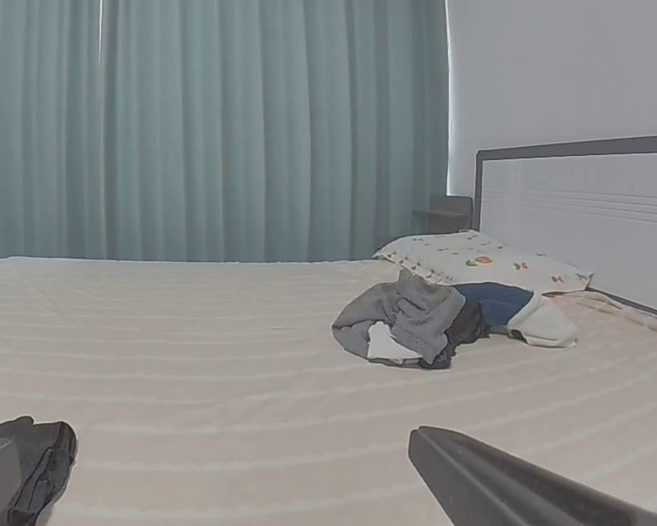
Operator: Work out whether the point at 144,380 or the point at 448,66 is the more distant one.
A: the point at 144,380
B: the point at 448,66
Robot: B
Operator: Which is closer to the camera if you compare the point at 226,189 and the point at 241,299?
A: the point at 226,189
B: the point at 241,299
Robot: B
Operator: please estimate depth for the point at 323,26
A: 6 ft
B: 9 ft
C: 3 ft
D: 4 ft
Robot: A
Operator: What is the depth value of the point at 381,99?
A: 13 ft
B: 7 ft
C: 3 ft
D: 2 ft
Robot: B
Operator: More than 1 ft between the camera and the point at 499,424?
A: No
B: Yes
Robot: B
